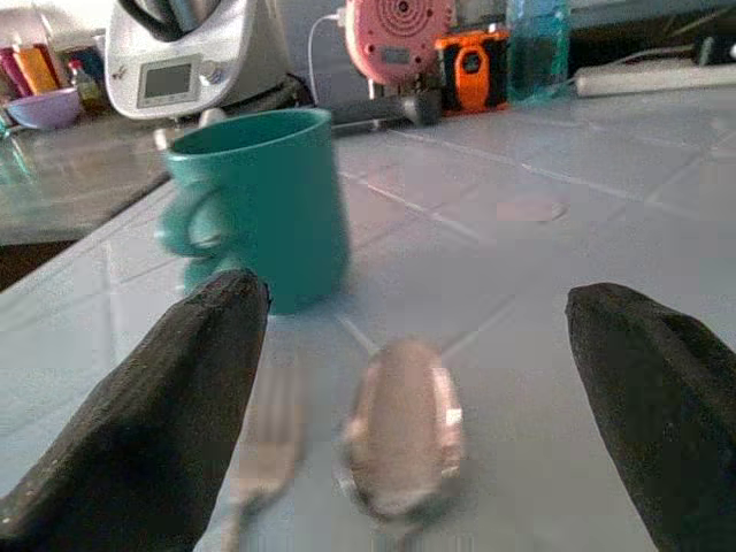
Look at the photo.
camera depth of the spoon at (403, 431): 0.166 m
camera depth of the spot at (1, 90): 1.015 m
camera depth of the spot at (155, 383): 0.062 m
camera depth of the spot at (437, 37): 0.580 m
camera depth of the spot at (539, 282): 0.243 m
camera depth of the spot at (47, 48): 1.030 m
